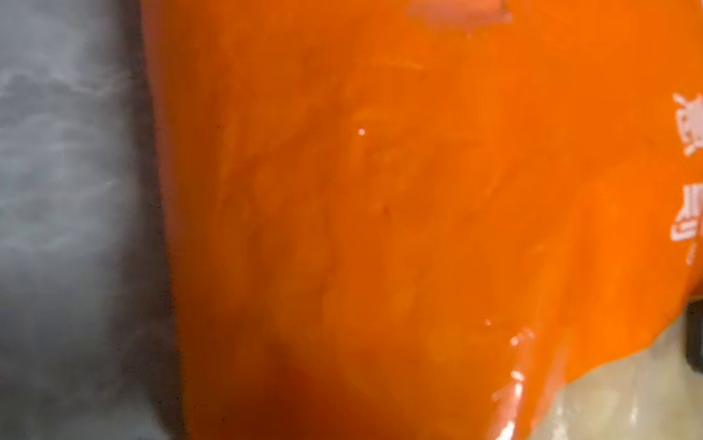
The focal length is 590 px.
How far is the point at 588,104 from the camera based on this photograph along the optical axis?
0.10 m

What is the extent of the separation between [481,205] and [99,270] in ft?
0.20

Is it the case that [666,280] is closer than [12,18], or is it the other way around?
[12,18]

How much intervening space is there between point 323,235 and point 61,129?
47mm

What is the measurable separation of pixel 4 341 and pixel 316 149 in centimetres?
5.1

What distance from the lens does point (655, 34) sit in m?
0.12

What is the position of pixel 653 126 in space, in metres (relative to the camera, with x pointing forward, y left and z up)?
(0.111, -0.060, 0.017)

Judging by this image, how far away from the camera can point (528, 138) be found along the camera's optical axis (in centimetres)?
9.5

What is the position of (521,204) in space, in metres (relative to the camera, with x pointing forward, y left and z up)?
(0.093, -0.028, 0.003)

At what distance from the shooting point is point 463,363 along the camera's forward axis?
85 mm

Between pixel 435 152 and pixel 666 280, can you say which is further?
pixel 666 280

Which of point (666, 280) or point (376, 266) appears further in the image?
point (666, 280)

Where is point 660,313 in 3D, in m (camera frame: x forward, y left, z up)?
(0.120, -0.065, -0.018)

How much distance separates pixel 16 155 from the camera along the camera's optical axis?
0.09m

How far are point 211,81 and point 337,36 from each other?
1.9 centimetres

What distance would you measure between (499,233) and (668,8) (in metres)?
0.07

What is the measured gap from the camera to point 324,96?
8.3 centimetres

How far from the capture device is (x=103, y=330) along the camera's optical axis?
0.10 meters

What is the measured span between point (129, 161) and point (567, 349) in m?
0.08

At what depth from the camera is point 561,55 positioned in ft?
0.33

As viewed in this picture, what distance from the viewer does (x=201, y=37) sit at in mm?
84
